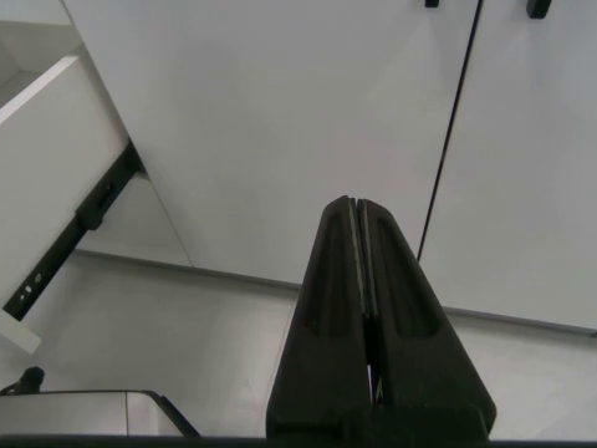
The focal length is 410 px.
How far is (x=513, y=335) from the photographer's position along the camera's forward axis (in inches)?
25.47

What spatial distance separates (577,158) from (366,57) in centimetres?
22.8

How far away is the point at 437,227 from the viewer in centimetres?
50.6

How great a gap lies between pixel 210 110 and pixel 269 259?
0.286m

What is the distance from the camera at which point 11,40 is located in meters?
0.637

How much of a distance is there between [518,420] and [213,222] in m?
0.538

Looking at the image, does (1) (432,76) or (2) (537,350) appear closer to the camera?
(1) (432,76)

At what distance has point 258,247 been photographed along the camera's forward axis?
0.646 metres

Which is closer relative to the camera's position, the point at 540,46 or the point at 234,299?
the point at 540,46

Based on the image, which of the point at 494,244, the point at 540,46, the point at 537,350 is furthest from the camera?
the point at 537,350

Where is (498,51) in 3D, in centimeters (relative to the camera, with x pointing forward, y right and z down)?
(32.4, 16.5, -14.3)

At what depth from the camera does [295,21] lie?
0.354 m

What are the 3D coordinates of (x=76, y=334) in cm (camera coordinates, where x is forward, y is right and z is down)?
(73.9, -39.0, 19.4)

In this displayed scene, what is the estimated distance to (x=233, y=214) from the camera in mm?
595

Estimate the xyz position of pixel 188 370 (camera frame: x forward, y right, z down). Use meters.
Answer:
(0.684, -0.181, 0.241)

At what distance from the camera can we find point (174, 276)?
2.620 feet

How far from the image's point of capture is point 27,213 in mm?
424

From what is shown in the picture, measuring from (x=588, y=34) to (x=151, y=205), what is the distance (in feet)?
1.855

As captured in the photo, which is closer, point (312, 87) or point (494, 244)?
point (312, 87)

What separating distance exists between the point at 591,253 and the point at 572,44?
0.275 metres

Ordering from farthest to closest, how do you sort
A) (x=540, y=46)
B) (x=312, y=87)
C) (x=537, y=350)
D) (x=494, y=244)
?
(x=537, y=350)
(x=494, y=244)
(x=312, y=87)
(x=540, y=46)

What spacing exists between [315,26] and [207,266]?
481 millimetres

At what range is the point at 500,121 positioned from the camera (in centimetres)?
37.1
